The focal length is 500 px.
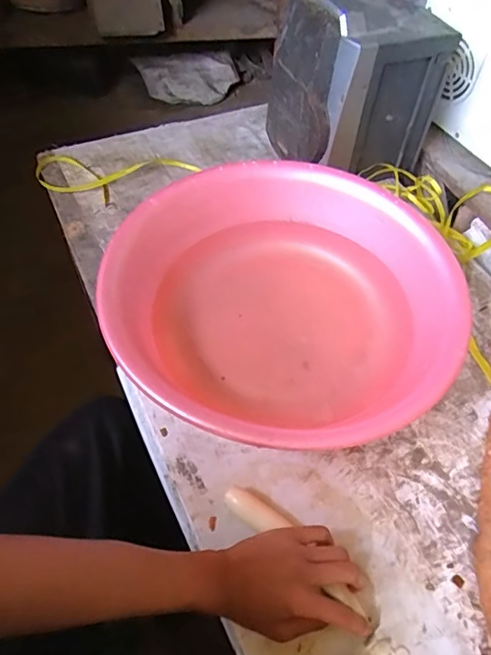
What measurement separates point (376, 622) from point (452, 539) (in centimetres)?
12.2

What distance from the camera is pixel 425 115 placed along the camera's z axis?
78.2cm

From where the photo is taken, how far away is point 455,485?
0.56 m

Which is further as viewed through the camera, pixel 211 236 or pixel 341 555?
pixel 211 236

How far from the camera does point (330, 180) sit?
27.77 inches

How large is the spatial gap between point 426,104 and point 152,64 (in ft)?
5.31

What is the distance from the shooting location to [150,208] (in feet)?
2.16

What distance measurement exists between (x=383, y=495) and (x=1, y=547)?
387 mm

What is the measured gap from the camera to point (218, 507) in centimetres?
53.3

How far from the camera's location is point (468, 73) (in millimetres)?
817

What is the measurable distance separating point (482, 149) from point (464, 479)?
584 mm

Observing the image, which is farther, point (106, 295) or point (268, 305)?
point (268, 305)

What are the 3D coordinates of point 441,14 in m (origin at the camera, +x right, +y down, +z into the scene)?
(0.329, -0.525, 0.811)

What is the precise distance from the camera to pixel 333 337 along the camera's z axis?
0.65 m

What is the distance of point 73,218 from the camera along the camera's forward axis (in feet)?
2.61

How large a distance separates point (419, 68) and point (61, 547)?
2.464 ft

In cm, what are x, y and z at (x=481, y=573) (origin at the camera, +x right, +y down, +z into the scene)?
(23.4, 24.3, 48.1)

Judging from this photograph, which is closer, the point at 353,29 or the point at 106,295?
the point at 106,295

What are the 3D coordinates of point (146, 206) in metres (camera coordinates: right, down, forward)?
(-0.129, -0.158, 0.653)

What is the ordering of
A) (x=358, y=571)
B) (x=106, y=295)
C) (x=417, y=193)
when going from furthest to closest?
(x=417, y=193)
(x=106, y=295)
(x=358, y=571)

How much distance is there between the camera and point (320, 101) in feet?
2.37

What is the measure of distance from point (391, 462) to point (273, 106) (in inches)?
24.23

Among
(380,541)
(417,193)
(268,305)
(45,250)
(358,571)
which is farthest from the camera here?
(45,250)
